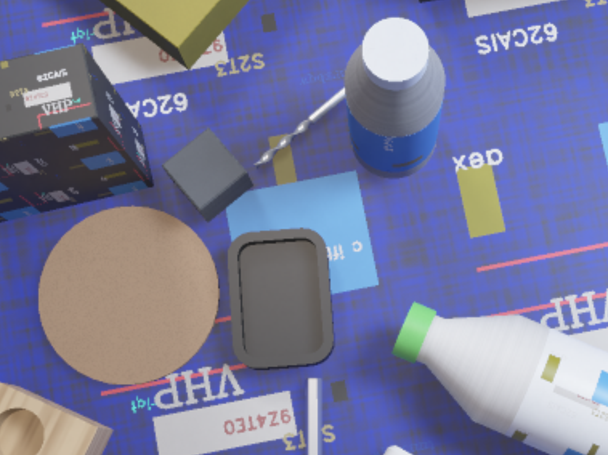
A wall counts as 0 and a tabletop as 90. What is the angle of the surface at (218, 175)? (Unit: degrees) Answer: 90°.
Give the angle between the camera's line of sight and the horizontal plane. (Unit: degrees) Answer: 78°.
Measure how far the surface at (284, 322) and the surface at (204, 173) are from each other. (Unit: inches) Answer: 3.6 inches.
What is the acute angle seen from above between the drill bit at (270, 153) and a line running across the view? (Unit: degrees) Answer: 40°.
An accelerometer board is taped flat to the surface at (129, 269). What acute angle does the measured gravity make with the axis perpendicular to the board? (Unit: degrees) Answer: 0°.
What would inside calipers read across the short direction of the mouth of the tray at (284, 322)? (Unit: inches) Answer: 1.7 inches.
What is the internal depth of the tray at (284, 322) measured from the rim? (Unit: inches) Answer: 0.4 inches.
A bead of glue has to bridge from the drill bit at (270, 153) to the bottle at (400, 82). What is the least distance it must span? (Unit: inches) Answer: 0.4 inches.
